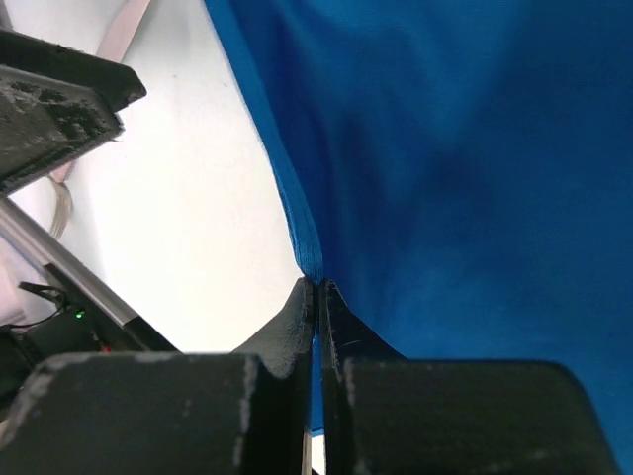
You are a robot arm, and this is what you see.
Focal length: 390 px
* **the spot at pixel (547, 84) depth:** 11.5 cm
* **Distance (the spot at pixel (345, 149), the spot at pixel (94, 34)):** 18.9 cm
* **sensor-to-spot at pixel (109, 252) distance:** 36.1 cm
